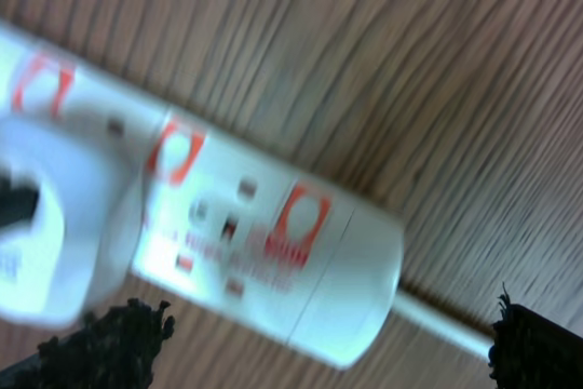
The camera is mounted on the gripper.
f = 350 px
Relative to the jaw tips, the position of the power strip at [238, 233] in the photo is higher.
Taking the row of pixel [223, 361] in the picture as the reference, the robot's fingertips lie above it.
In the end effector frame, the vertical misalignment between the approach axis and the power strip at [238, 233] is 0.1 centimeters up.
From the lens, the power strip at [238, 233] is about 13.4 centimeters away.
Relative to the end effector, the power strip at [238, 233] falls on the left.
